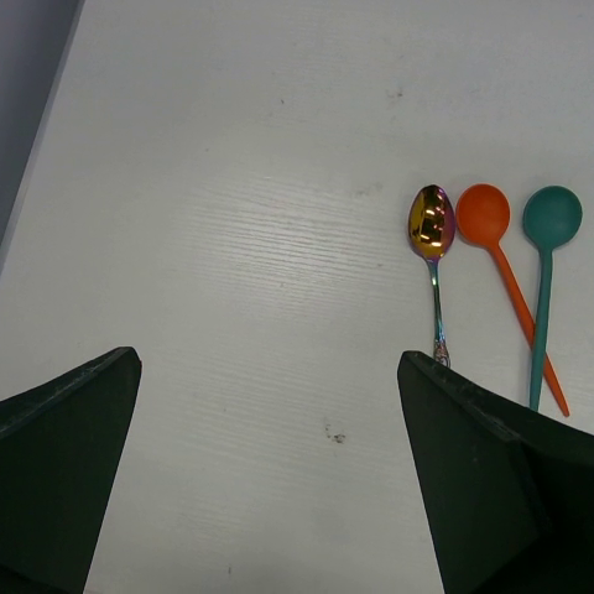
Suppose a toy car drives from the orange spoon at x=485, y=214 straight to the photo's right side. Does it have to cross the middle of the photo? -> no
If motion from the teal spoon at x=551, y=217's position to the iridescent spoon at x=430, y=223's position continued one more equal step, would it end up to the left or right of the iridescent spoon at x=430, y=223? -> left
To move the view from the teal spoon at x=551, y=217 over to the iridescent spoon at x=430, y=223, should the frame pan left or right? -> left
Would tapping the orange spoon at x=485, y=214 from the right move it closer to the middle of the image? -> yes
